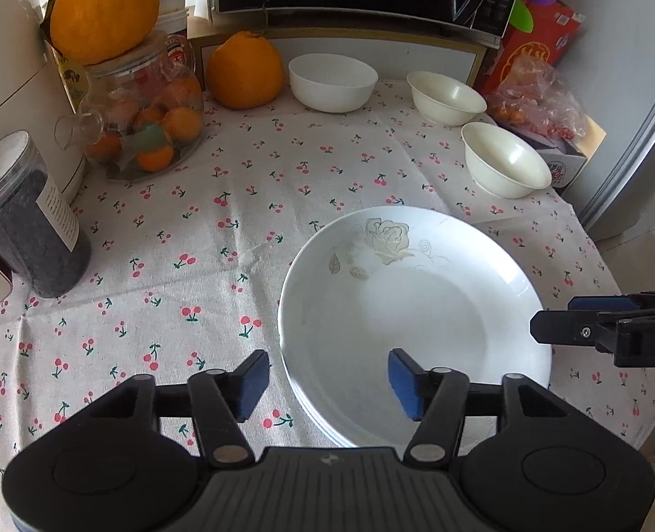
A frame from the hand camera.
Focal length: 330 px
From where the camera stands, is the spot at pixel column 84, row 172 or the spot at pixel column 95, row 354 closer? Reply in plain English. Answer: The spot at pixel column 95, row 354 sits closer.
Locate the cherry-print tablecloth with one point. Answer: column 224, row 224
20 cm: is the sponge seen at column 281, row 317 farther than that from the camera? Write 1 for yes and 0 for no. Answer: This photo doesn't show any sponge.
